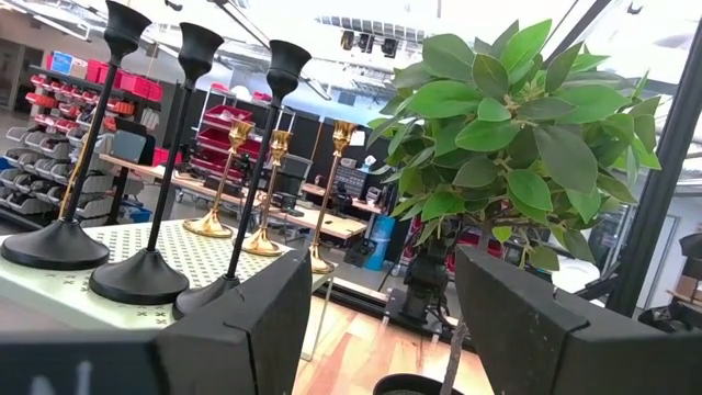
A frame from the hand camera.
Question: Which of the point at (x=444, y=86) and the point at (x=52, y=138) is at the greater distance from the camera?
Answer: The point at (x=52, y=138).

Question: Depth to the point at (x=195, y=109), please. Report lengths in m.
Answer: 5.16m.

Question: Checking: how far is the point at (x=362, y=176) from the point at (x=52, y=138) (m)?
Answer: 3.34m.

